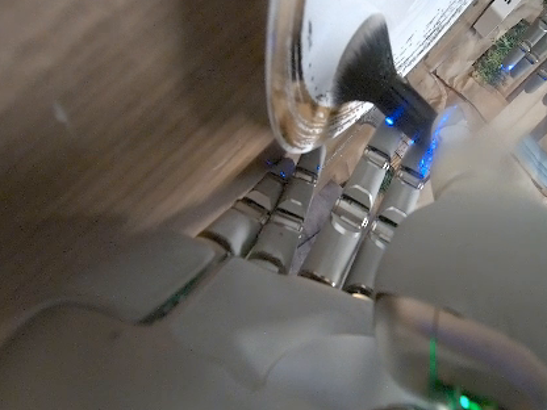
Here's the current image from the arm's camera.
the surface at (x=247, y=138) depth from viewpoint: 13 cm
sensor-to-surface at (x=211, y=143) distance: 11 cm
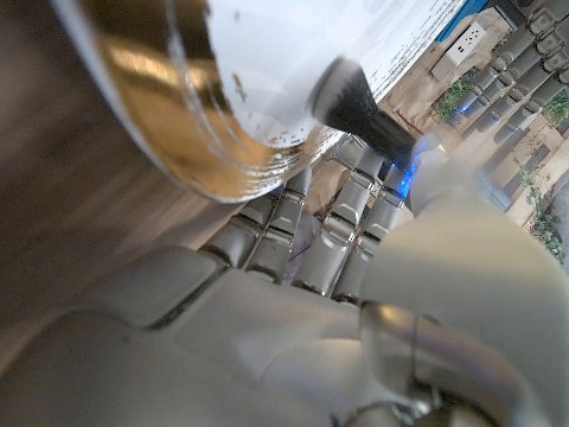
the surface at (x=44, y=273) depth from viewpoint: 8 cm
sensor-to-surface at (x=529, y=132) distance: 68 cm
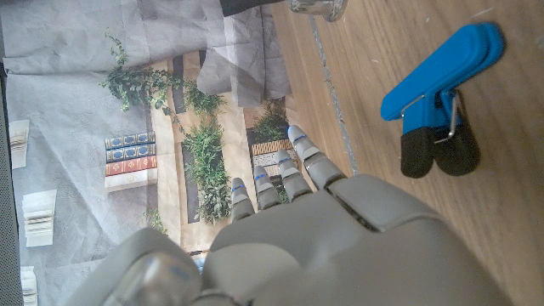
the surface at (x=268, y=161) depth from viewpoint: 54 cm
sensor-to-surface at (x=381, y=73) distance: 19 cm
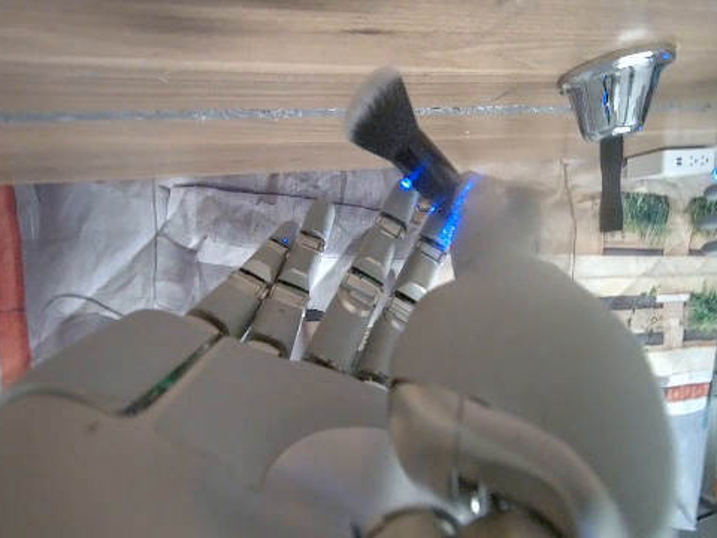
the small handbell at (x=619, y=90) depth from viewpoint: 27 cm
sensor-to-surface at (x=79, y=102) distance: 25 cm
